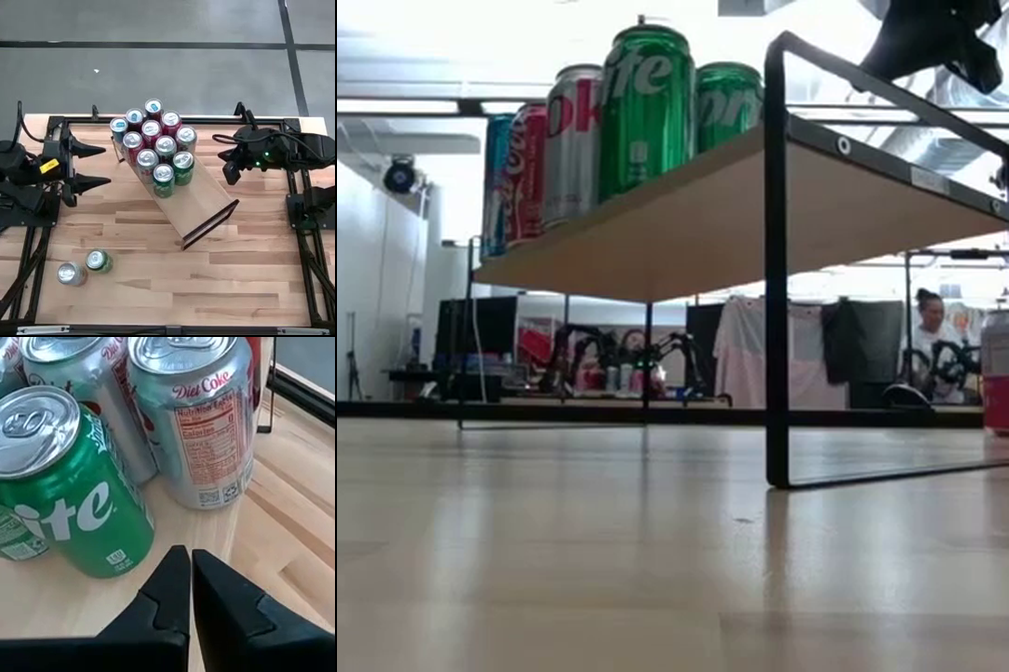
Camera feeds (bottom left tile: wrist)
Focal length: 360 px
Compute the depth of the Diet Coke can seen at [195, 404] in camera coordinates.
The camera is 167 mm from the Diet Coke can seen at [195, 404].
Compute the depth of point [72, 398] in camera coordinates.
The camera is 160 mm from point [72, 398].
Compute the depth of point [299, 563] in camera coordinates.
The camera is 376 mm from point [299, 563].
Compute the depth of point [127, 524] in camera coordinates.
The camera is 206 mm from point [127, 524].
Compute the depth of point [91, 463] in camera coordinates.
The camera is 161 mm from point [91, 463].
